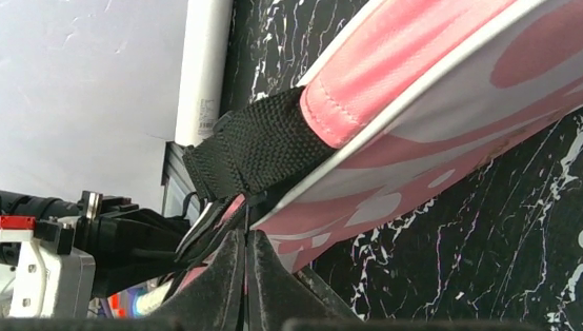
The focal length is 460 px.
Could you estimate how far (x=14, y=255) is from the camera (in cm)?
32.4

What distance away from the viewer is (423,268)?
15.56 inches

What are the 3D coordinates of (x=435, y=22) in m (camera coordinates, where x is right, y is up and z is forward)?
(0.042, 0.042, 0.138)

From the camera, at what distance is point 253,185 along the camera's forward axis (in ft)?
0.590

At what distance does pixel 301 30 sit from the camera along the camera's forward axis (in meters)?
0.544

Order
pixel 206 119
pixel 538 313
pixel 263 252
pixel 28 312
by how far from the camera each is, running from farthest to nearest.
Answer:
pixel 206 119 → pixel 538 313 → pixel 28 312 → pixel 263 252

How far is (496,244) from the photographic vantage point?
0.342 m

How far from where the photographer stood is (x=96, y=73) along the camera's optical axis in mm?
784

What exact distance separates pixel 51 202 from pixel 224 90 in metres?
0.409

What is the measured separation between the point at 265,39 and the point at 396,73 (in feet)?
1.605

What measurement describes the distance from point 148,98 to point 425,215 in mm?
623

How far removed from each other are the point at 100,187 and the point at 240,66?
1.333ft

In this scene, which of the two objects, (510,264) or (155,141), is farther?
(155,141)

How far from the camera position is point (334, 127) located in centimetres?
16.0

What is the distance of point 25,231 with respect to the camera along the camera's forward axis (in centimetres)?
24.6

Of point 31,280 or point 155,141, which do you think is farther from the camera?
point 155,141

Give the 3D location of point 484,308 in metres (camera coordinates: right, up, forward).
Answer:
(0.143, -0.107, 0.348)

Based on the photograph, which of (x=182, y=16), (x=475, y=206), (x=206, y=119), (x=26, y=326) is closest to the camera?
(x=26, y=326)

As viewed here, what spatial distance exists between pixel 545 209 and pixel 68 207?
340 mm

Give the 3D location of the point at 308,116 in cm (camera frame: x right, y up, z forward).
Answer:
(0.6, 1.7, 16.5)

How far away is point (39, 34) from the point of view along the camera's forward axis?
0.712 metres

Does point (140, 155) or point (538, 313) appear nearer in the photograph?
point (538, 313)

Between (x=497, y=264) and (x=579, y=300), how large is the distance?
5.6cm
